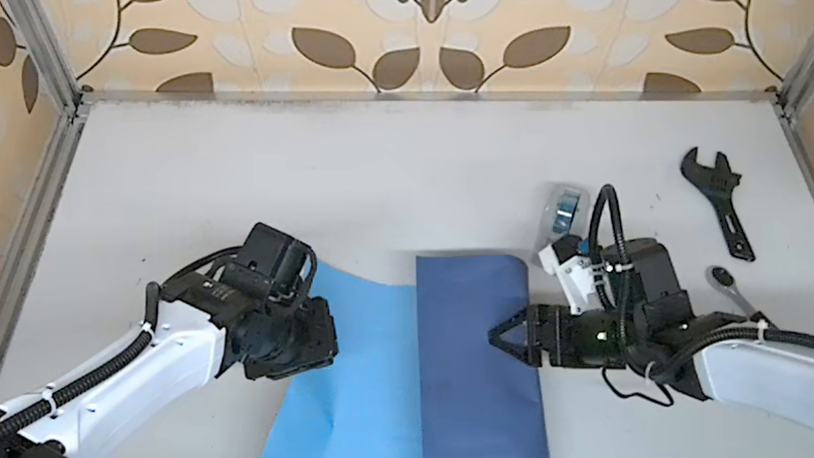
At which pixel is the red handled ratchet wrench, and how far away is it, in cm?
(720, 276), 100.2 cm
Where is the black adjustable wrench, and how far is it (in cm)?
(717, 180), 111.0 cm
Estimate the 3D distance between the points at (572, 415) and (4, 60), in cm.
90.4
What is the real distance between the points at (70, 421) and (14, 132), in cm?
71.2
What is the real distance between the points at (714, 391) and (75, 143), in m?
0.96
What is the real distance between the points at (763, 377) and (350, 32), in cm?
77.4
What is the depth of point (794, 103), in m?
1.23
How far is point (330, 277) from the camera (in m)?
1.04
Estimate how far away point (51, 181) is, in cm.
118.6
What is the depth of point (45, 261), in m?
1.05
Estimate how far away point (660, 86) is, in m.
1.25
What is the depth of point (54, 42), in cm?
118.5
